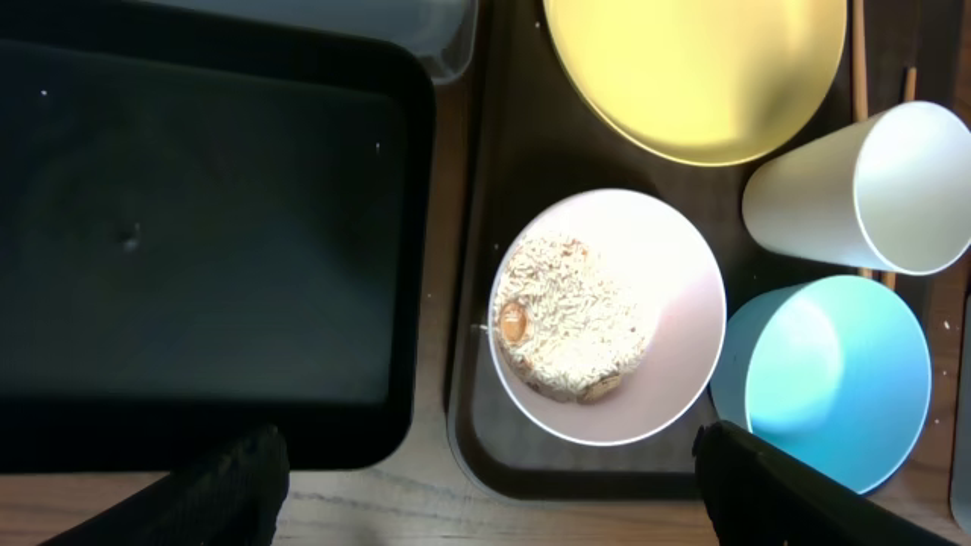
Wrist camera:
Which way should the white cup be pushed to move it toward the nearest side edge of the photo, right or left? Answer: Right.
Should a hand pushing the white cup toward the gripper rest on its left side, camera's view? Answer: No.
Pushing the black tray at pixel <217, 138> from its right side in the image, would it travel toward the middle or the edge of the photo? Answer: The edge.
